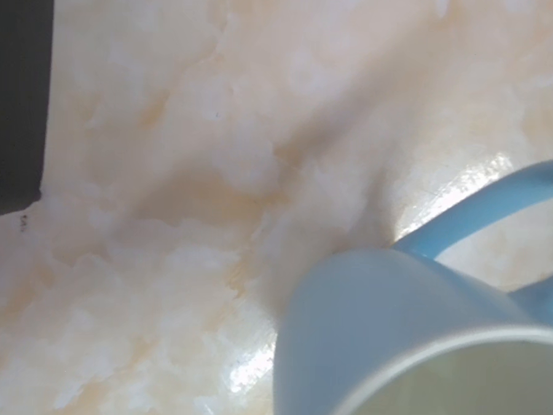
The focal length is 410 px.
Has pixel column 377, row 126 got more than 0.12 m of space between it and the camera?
yes
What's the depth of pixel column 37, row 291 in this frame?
approx. 0.172 m
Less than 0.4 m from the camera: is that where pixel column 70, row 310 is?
yes
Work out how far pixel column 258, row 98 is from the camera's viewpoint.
approx. 0.169 m
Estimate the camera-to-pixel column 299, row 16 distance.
approx. 0.166 m
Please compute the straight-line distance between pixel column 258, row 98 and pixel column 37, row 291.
approx. 0.122 m
